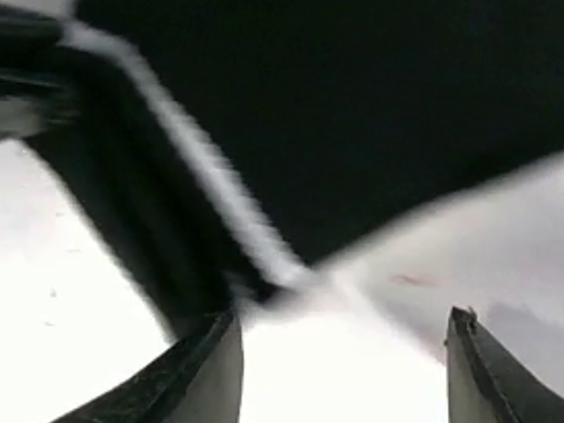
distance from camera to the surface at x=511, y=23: 117 millimetres
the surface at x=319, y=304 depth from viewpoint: 174 millimetres
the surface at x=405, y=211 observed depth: 149 millimetres
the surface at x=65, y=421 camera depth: 99 millimetres
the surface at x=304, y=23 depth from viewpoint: 138 millimetres
